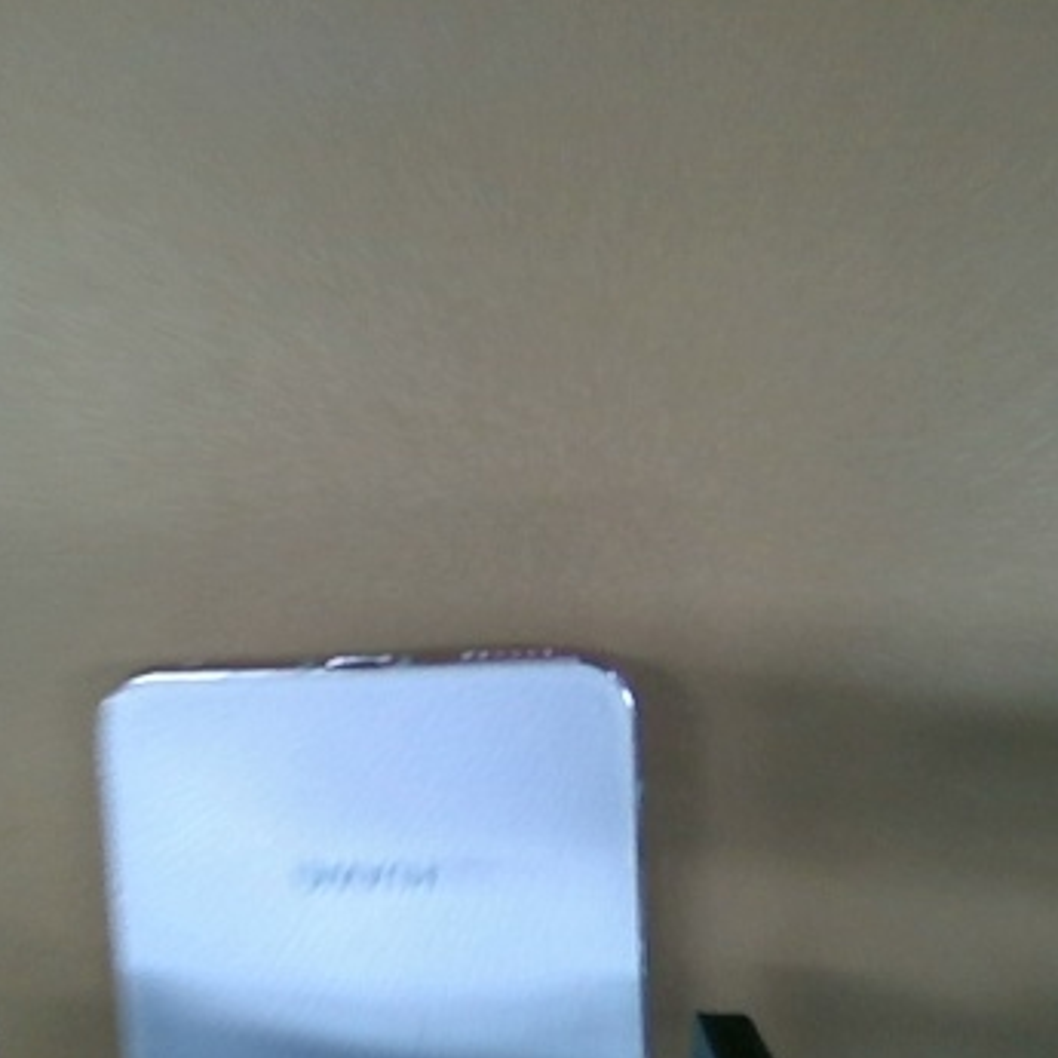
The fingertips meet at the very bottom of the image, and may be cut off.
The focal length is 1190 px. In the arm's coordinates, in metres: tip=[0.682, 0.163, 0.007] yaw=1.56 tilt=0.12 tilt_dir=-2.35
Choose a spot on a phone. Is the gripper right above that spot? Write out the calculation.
Phone: pixel (372, 958)
Where the gripper would land: (357, 1028)
Error right in the image ≈ 0.002 m
Error up in the image ≈ 0.011 m
Image right, in the arm's axes = (cos(yaw), sin(yaw)) = (cos(1.56), sin(1.56)) = (0.011, 1.000)
Image up, in the arm's axes = (-sin(yaw), cos(yaw)) = (-1.000, 0.011)
Move = error right × image right + error up × image up = 0.002 × (0.011, 1.000) + 0.011 × (-1.000, 0.011) = (-0.011, 0.002) m
Target = tip + move = (0.682, 0.163) + (-0.011, 0.002) = (0.671, 0.165) m
Length of the move = √((-0.011)² + 0.002²) = 0.011 m
Lined up (within 0.02 m)? 0.011 < 0.02, so yes
